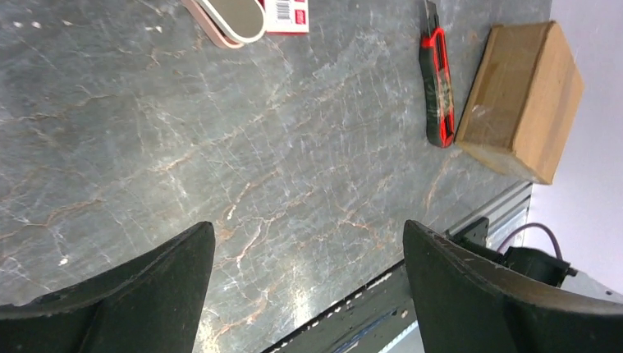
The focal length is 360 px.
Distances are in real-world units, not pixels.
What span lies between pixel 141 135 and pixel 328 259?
22.2cm

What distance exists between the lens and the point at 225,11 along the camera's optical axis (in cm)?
20.4

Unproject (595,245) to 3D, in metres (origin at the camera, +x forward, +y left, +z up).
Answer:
(0.664, -0.538, -0.132)

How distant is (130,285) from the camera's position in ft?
0.268

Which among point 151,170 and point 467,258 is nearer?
point 467,258

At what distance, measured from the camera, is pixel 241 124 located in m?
0.268

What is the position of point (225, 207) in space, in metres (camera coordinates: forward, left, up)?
(0.275, 0.067, -0.024)

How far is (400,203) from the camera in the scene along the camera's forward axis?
42.9 centimetres

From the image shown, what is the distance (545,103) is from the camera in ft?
1.455

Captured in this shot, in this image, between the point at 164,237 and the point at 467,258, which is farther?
the point at 164,237

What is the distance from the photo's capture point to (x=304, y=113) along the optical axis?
0.303 m

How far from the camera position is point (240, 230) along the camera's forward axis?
0.949ft

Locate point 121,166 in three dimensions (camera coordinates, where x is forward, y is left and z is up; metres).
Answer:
(0.220, 0.118, 0.006)

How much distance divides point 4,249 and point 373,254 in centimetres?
33.4

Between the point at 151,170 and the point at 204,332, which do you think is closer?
the point at 151,170

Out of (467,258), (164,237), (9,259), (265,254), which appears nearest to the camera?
(467,258)

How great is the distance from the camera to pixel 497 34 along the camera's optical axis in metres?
0.463

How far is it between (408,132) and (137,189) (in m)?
0.291

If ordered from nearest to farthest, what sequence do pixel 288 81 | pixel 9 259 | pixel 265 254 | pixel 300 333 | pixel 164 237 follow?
pixel 9 259, pixel 164 237, pixel 288 81, pixel 265 254, pixel 300 333

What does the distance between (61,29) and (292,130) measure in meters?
0.166

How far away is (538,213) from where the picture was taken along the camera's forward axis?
2.384ft

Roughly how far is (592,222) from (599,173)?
0.098m

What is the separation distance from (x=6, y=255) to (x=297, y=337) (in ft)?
0.856
